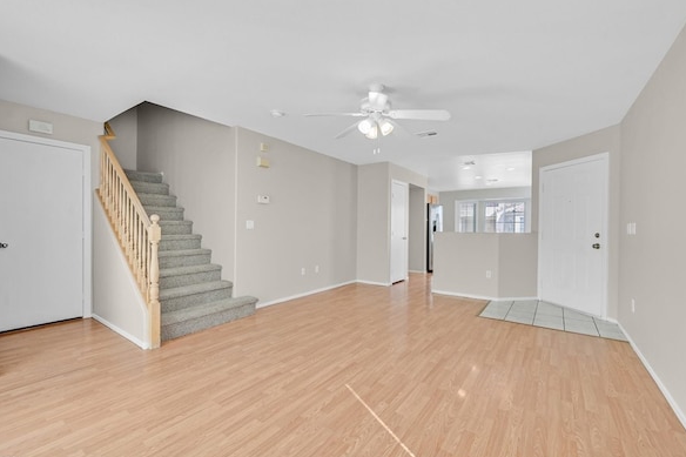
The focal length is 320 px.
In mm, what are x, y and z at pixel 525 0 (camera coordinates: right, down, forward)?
(1008, -1262, 1809)

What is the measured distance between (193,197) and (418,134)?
3340 mm

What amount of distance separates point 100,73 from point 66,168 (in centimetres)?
171

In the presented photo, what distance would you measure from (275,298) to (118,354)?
2.16 metres

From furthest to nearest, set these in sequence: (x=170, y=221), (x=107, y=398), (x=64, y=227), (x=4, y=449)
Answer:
(x=170, y=221)
(x=64, y=227)
(x=107, y=398)
(x=4, y=449)

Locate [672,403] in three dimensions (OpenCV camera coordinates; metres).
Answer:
(2.16, 1.15, 2.18)

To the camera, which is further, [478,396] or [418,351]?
[418,351]

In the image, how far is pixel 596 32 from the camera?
82.7 inches

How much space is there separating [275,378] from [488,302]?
146 inches

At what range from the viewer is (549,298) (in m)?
4.94

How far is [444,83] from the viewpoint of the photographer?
284 centimetres

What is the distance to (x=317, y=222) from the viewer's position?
18.4 ft

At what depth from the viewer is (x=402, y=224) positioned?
6.87 m

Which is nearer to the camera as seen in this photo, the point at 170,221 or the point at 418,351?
the point at 418,351

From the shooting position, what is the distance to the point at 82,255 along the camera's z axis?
3.87m

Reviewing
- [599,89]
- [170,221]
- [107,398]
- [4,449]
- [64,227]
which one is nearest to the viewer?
[4,449]

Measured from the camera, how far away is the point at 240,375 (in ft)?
8.38

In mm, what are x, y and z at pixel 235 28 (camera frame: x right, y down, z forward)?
(-699, -1293, 2072)

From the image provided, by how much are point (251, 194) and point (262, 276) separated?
1.17 meters

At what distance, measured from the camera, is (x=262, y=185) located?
4.57 meters

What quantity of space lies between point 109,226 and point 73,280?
0.87 meters

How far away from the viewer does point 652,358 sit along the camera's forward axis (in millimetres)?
2662
